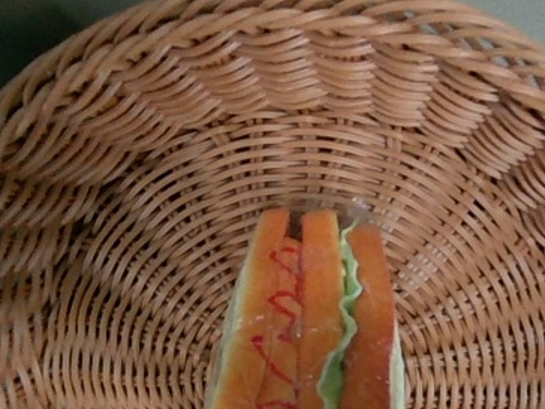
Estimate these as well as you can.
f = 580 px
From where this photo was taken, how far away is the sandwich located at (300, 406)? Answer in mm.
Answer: 138 mm from the camera.
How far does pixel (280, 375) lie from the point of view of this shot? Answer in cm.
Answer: The camera is 14.7 cm from pixel (280, 375).
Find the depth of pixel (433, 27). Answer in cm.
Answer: Its depth is about 17.1 cm.
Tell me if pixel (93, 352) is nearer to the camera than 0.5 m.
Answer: yes
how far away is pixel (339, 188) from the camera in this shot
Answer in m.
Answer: I'd estimate 0.220 m.
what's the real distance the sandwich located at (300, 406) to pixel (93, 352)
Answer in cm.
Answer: I'd say 13.2 cm.
